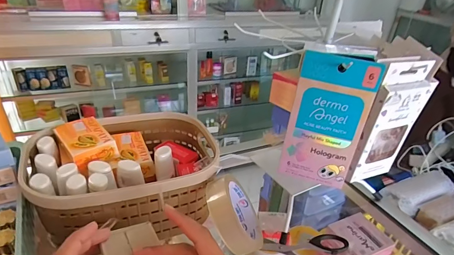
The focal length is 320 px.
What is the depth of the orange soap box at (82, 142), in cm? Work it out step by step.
Edges: (60, 161), (116, 145)
Real span ~ 7.2 cm
Span in pixels = sqrt((116 - 60)**2 + (161 - 145)**2) = 58 px
Distance = focal length * real span / span in pixels = 320 * 7.2 / 58 = 39.7 cm
